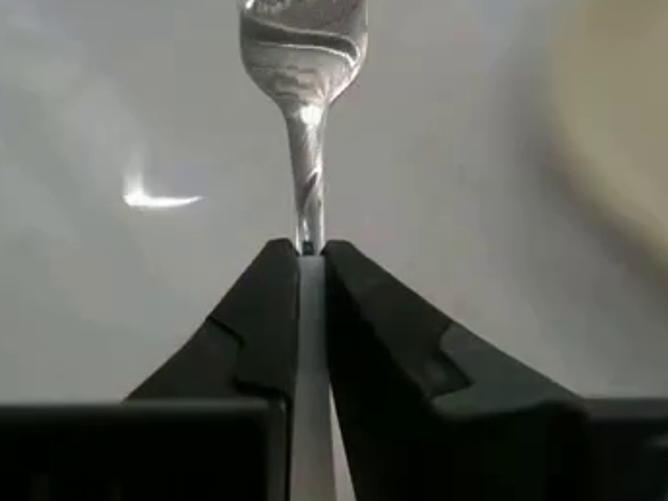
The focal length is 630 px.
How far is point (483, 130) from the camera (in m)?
0.233
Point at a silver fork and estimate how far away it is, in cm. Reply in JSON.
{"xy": [303, 20], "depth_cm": 11.5}
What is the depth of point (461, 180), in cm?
22.9
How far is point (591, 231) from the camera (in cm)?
21.0
